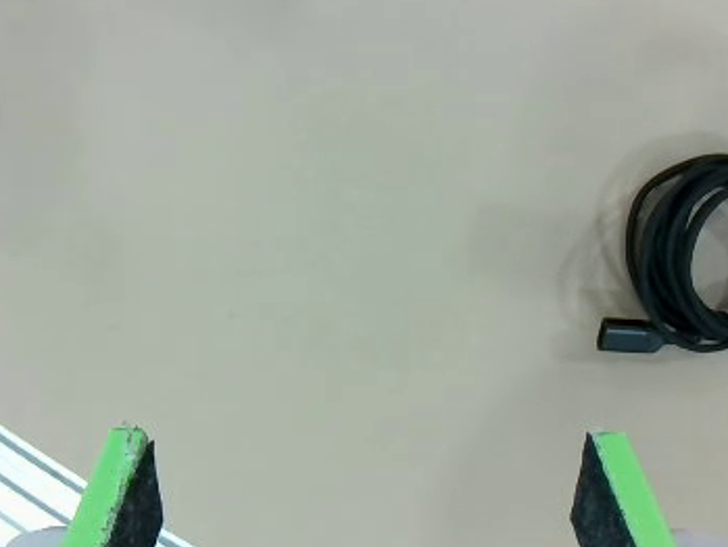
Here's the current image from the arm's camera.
the point at x=545, y=431 distance from viewpoint (inches): 15.2
the smaller black coil at x=710, y=255 depth value (inches): 15.1
measured depth of the point at x=564, y=449 (inches): 15.2
the point at x=722, y=368 depth estimate (inches): 15.1
straight-line distance the smaller black coil at x=710, y=255 to the point at x=553, y=410 (inches): 4.7
distance between the point at x=349, y=541 and the point at x=545, y=431 (inches): 4.7
measured depth of the point at x=553, y=410 (inches): 15.2
the point at x=23, y=38 distance from the point at x=109, y=120 (inches): 3.0
